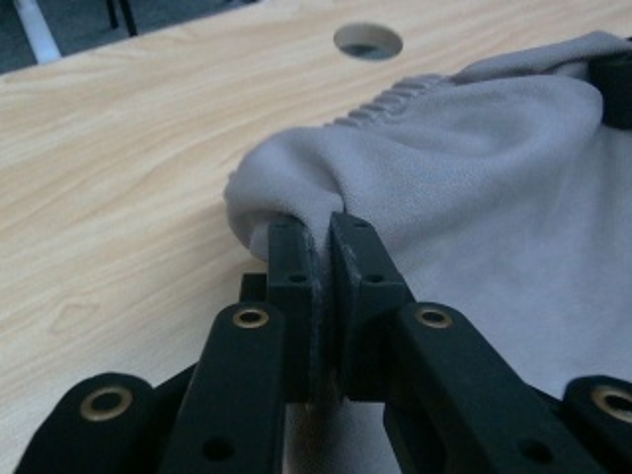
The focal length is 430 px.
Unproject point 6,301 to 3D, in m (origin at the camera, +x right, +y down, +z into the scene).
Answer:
(-0.136, 0.028, 0.175)

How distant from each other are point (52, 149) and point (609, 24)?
40.8 centimetres

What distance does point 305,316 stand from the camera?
0.079 m

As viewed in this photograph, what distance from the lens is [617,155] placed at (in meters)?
0.152

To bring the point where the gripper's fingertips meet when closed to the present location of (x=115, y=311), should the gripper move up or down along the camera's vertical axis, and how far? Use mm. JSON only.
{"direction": "down", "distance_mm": 24}

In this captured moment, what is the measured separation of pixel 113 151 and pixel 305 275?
196 millimetres

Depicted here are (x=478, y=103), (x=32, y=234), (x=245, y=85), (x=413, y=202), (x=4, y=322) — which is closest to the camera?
(x=413, y=202)

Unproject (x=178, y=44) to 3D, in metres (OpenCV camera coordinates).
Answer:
(-0.097, -0.136, 0.295)

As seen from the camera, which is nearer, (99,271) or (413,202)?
(413,202)

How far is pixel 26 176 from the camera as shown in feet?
0.706

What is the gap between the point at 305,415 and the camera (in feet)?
0.287

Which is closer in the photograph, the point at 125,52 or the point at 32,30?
the point at 125,52

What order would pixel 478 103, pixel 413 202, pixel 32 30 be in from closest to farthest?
1. pixel 413 202
2. pixel 478 103
3. pixel 32 30

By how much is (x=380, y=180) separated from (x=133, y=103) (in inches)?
8.11

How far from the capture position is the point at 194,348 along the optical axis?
0.567 feet

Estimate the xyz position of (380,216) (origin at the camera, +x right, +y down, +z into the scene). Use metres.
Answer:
(0.015, -0.005, 0.106)

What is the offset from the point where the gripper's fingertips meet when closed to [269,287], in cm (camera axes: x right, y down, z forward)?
(-0.7, 0.1, -3.8)

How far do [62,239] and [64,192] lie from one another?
3.1 centimetres

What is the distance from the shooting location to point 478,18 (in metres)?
0.342

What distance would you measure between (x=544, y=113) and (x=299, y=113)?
157mm

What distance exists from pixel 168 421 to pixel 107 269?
0.147 metres

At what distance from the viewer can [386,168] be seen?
4.45 inches

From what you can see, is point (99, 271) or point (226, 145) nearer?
point (99, 271)

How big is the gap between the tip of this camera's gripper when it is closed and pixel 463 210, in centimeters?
4.3

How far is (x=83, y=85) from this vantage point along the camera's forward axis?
0.261 meters

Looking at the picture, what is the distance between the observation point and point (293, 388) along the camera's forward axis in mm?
79

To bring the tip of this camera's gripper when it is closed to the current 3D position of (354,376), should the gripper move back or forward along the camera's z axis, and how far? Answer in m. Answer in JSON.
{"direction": "back", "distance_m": 0.033}
